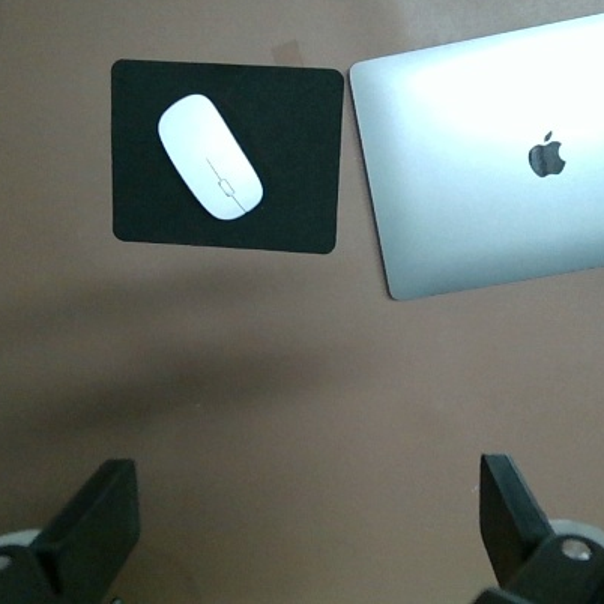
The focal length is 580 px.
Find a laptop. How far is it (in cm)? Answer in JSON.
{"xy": [552, 149], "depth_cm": 49.6}
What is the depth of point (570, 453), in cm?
54.8
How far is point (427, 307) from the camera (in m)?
0.532
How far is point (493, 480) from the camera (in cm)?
13.4
